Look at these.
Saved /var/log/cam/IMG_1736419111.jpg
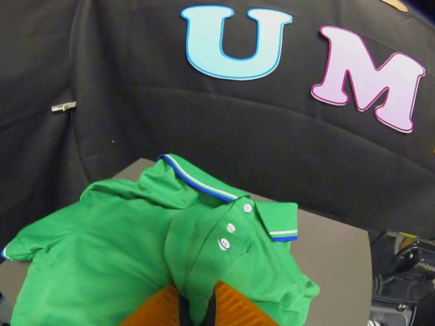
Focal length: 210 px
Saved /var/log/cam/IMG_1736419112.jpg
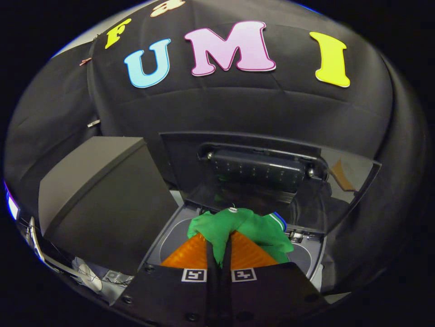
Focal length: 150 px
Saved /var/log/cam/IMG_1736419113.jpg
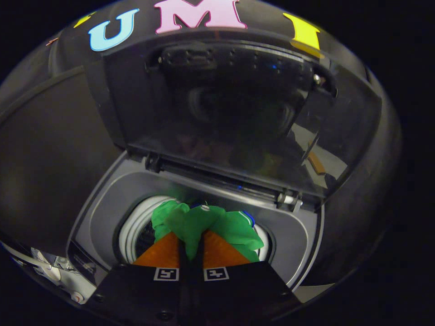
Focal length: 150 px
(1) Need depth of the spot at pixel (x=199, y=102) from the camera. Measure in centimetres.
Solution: 16.7
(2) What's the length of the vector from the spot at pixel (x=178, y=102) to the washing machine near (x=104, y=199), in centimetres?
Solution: 23.1
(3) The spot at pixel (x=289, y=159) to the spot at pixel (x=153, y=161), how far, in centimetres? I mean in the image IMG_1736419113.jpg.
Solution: 23.7
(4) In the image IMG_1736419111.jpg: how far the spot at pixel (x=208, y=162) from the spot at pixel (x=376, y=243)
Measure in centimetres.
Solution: 89.2
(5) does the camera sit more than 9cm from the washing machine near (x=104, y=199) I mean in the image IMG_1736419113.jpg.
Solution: yes
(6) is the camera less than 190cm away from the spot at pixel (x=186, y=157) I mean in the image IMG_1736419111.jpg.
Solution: yes
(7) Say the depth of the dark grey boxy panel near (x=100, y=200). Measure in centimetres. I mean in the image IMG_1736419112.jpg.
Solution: 18.8
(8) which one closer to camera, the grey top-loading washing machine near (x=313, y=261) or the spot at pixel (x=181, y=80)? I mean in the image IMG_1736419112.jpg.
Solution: grey top-loading washing machine near (x=313, y=261)
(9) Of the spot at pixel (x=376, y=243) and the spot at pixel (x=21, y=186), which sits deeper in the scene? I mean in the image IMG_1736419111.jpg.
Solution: spot at pixel (x=376, y=243)
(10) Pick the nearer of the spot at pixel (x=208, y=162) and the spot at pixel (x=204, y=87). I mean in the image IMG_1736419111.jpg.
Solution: spot at pixel (x=204, y=87)
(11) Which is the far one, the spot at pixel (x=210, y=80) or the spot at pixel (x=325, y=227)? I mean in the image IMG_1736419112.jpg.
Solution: spot at pixel (x=210, y=80)
